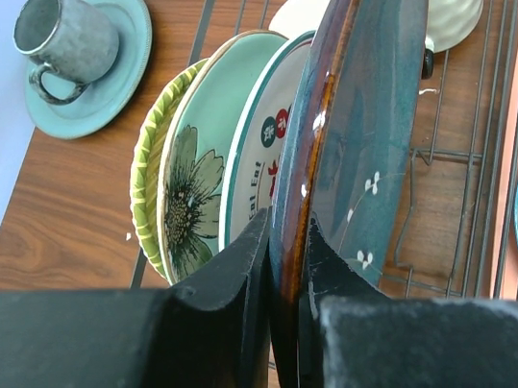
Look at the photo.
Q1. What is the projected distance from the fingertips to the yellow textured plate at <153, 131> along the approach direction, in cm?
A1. The forward offset of the yellow textured plate at <153, 131> from the gripper's fingertips along the approach axis is 7.0 centimeters.

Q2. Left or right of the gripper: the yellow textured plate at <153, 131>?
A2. Horizontally, the yellow textured plate at <153, 131> is offset from the gripper to the left.

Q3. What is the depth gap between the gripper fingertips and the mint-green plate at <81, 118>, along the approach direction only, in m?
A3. In the gripper's forward direction, the gap from the tips to the mint-green plate at <81, 118> measures 0.278 meters.

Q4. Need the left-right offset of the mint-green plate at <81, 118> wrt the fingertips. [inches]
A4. The lateral move that lines the hand up with the mint-green plate at <81, 118> is 11.0 inches to the left.

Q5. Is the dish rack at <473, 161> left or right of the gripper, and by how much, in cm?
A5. Relative to the jaws, the side-to-side position of the dish rack at <473, 161> is 14.9 centimeters to the right.

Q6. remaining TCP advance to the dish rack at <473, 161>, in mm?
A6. The remaining forward travel before the fingers are even with the dish rack at <473, 161> is 128 millimeters.

